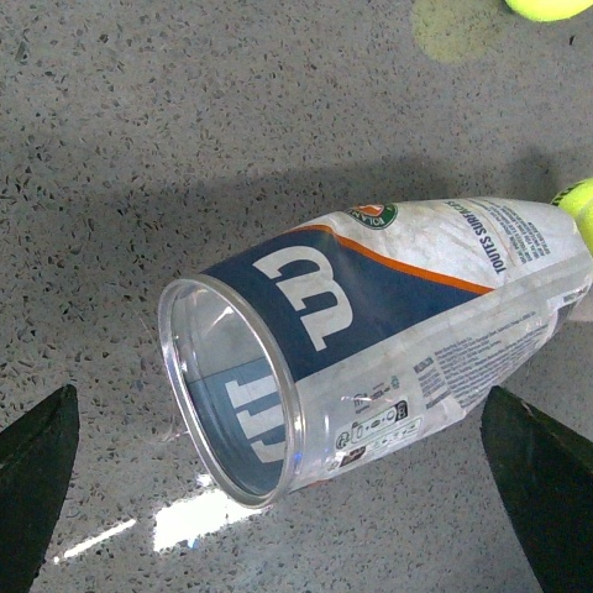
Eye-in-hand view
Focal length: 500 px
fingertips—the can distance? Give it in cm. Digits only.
4.5
